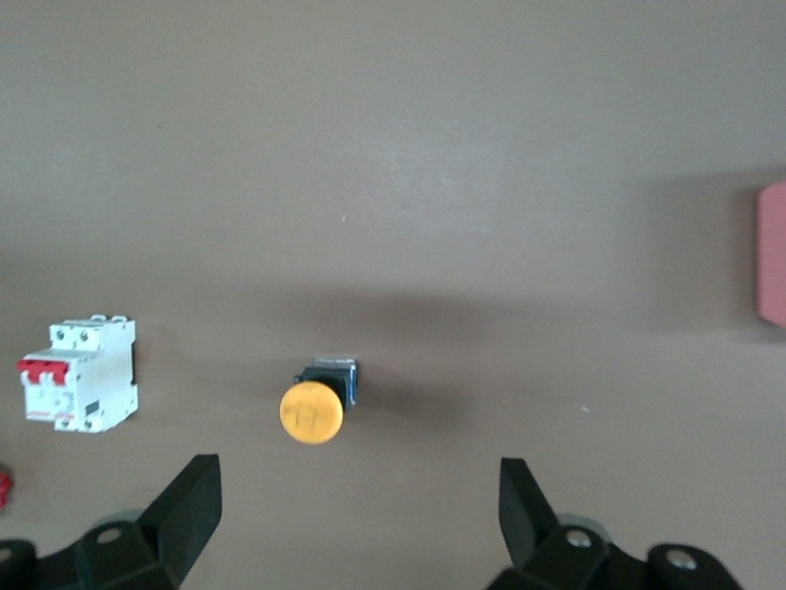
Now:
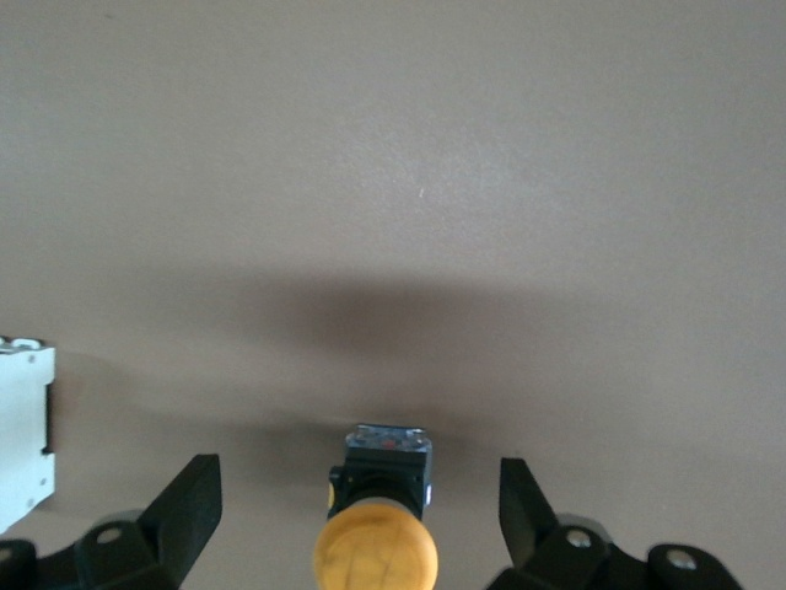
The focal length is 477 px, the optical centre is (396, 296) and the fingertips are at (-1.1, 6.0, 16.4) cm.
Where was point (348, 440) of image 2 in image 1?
[307, 365]
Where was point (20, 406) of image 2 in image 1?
[118, 354]
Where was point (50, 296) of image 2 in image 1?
[131, 290]
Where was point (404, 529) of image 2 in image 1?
[323, 392]
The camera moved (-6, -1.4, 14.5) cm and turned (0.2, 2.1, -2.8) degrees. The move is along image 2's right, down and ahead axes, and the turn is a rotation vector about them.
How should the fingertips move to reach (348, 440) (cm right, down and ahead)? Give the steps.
Same point in image 1: (307, 365)
Lens distortion: small
With the camera's turn undone = (307, 365) rotated by (-0.2, -2.1, 2.8) degrees = (285, 362)
Parallax in y = 362 - 440 = -78 px
Pixels from centre = 362 - 296 = 66 px
Depth = (focal length × move down - pixels from centre × move ahead) / parallax = (477 × (-1.4) - 66 × 14.5) / (-78) = (-667.8 - 957) / (-78) = -1624.8 / (-78) = 20.8 cm
Right of the camera = (x - centre x) × depth / focal length = (348 - 396) × 20.8 / 477 = -2.1 cm
Down from the camera = (y - centre y) × depth / focal length = (440 - 296) × 20.8 / 477 = 6.3 cm
Offset = (right, down, depth) - fingertips = (-2.1, 6.3, 20.8) - (-1.1, 6.0, 16.4) = (-1.0, 0.3, 4.4) cm
Between the fingers? no
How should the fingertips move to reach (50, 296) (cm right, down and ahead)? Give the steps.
Same point in image 1: (131, 290)
Lens distortion: small
With the camera's turn undone = (131, 290) rotated by (-0.2, -2.1, 2.8) degrees = (108, 278)
Parallax in x = 108 - 50 = 58 px
Pixels from centre = 108 - 396 = -288 px
Depth = (focal length × move right - pixels from centre × move ahead) / parallax = (477 × (-6) - (-288) × 14.5) / 58 = (-2862 - (-4176)) / 58 = 1314 / 58 = 22.7 cm
Right of the camera ≈ -16.6 cm
Down from the camera ≈ 0.0 cm
Offset = (right, down, depth) - fingertips = (-16.6, 0.0, 22.7) - (-1.1, 6.0, 16.4) = (-15.5, -6.0, 6.3) cm
Between the fingers? no
